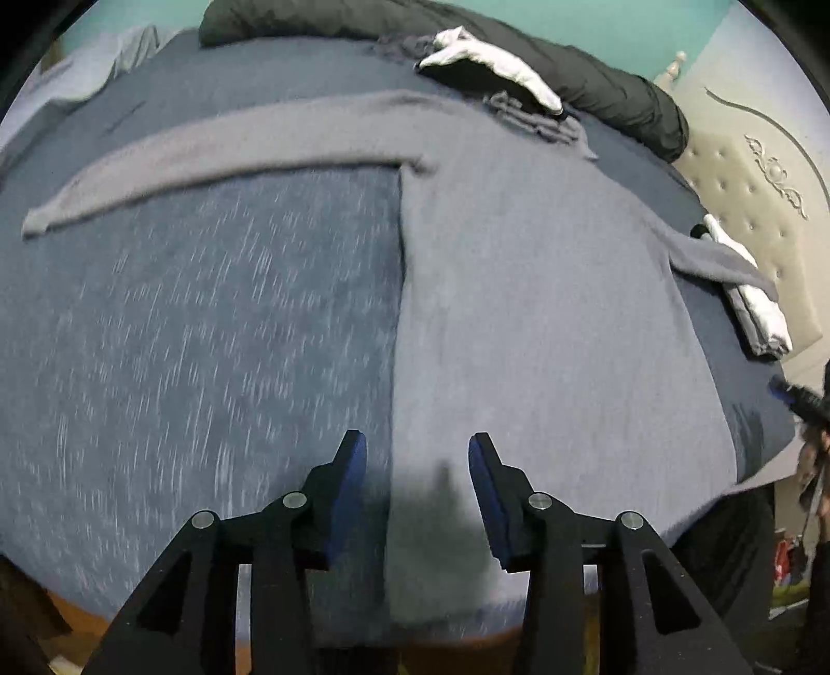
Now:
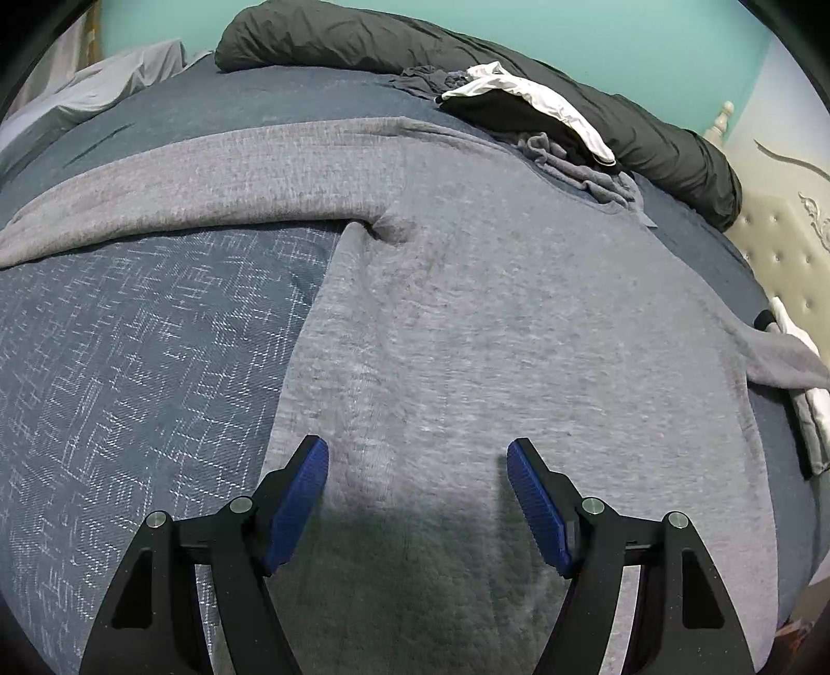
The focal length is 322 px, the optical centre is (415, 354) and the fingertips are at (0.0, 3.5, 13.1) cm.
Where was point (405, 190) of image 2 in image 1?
[420, 145]
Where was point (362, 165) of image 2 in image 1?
[387, 126]
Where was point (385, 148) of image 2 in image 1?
[399, 114]
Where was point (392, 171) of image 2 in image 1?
[409, 130]
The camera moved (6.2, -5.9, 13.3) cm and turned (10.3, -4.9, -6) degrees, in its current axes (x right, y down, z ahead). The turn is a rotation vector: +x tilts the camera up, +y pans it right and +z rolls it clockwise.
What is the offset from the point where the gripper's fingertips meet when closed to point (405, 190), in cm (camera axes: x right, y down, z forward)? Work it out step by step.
Same point in image 1: (420, 145)
Lens distortion: too large to triangulate
Depth by eye ≈ 22.2 cm
Right of the camera ≈ -0.7 cm
Down from the camera ≈ -12.5 cm
From the fingertips = (right, down, depth) − fingertips = (-0.7, -12.5, 22.2) − (0.0, 3.5, 13.1) = (-0.7, -16.0, 9.1) cm
If I closed now, would that point be between the fingertips? no
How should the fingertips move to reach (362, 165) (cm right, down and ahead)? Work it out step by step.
Same point in image 1: (387, 126)
Lens distortion: large, but it mostly cancels out here
Without the rotation = (387, 126) rotated by (-10.3, 4.9, 6) degrees = (435, 204)
Parallax in x = 435 − 362 = 73 px
Pixels from centre = 435 − 415 = 20 px
Depth = (focal length × move right − pixels from centre × move ahead) / parallax = (322 × 6.2 − 20 × 13.3) / 73 = (1996.4 − 266) / 73 = 1730.4 / 73 = 23.7 cm
Right of the camera ≈ -4.5 cm
Down from the camera ≈ -16.1 cm
From the fingertips = (right, down, depth) − fingertips = (-4.5, -16.1, 23.7) − (0.0, 3.5, 13.1) = (-4.5, -19.6, 10.6) cm
If I closed now, would that point be between the fingertips? no
